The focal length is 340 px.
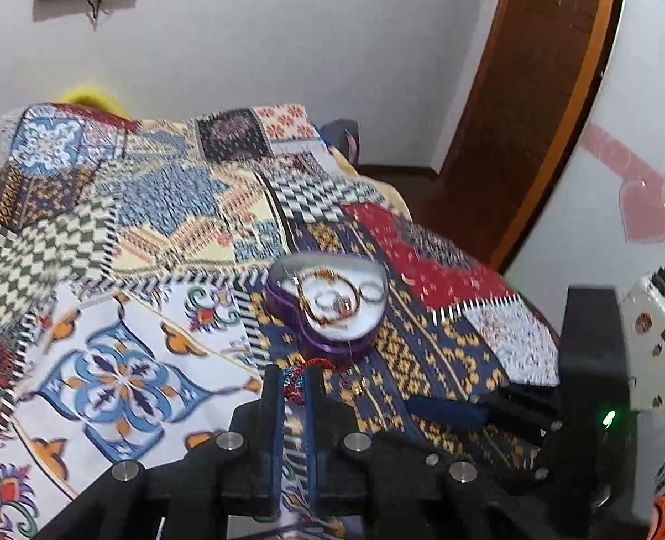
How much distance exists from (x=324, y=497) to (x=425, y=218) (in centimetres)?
188.9

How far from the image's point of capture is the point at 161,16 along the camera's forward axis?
2.931 ft

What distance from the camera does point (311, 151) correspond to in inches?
28.32

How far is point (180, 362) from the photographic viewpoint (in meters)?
0.210

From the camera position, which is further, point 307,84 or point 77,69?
point 307,84

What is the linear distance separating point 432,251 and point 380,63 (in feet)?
5.081

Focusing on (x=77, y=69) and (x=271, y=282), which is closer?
(x=271, y=282)

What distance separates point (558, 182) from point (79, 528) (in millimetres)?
1339

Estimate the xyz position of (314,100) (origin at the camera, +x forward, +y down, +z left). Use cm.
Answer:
(150.6, -82.1, 7.1)

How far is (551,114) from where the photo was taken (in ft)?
4.558

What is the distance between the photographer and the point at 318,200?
1.388ft

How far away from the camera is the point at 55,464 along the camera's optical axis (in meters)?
0.103

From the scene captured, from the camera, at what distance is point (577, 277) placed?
3.199 feet

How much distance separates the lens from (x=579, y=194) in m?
0.927

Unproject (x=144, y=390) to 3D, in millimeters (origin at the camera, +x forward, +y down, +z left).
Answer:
(168, 70, 109)

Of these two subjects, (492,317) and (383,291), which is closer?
(383,291)

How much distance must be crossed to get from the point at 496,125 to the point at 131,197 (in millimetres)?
2005
